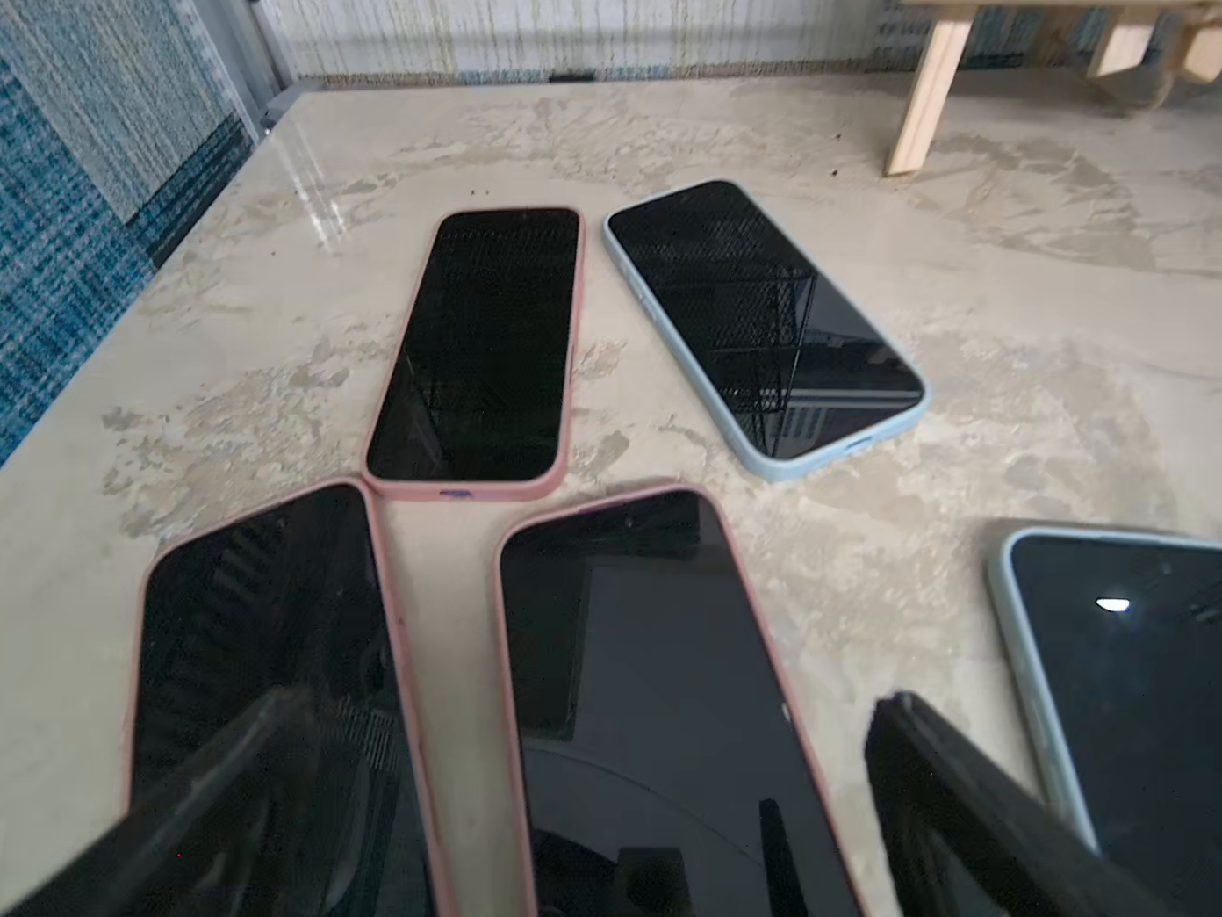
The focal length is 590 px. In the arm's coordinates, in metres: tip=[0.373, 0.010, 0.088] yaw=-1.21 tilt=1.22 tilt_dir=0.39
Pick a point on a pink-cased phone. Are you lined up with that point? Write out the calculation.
Pink-cased phone: pixel (482, 348)
Going straight down, the gripper lands at: (615, 794)
Error right in the picture: about -0.050 m
Error up in the picture: about 0.144 m
Picture right, in the arm's axes = (cos(yaw), sin(yaw)) = (cos(-1.21), sin(-1.21)) = (0.353, -0.936)
Picture up, in the arm's axes = (-sin(yaw), cos(yaw)) = (0.936, 0.353)
Move = error right * picture right + error up * picture up = -0.050 * (0.353, -0.936) + 0.144 * (0.936, 0.353) = (0.117, 0.098) m
New position = tip + move = (0.373, 0.010) + (0.117, 0.098) = (0.490, 0.108) m
Distance to move = sqrt(0.117^2 + 0.098^2) = 0.153 m
Lined up (within 0.02 m)? 0.153 >= 0.02, so no
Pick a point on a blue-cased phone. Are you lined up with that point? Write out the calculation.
Blue-cased phone: pixel (766, 329)
Going straight down, the gripper lands at: (615, 794)
Error right in the picture: about 0.062 m
Error up in the picture: about 0.144 m
Picture right, in the arm's axes = (cos(yaw), sin(yaw)) = (cos(-1.21), sin(-1.21)) = (0.353, -0.936)
Picture up, in the arm's axes = (-sin(yaw), cos(yaw)) = (0.936, 0.353)
Move = error right * picture right + error up * picture up = 0.062 * (0.353, -0.936) + 0.144 * (0.936, 0.353) = (0.157, -0.007) m
New position = tip + move = (0.373, 0.010) + (0.157, -0.007) = (0.530, 0.003) m
Distance to move = sqrt(0.157^2 + (-0.007)^2) = 0.157 m
Lined up (within 0.02 m)? 0.157 >= 0.02, so no
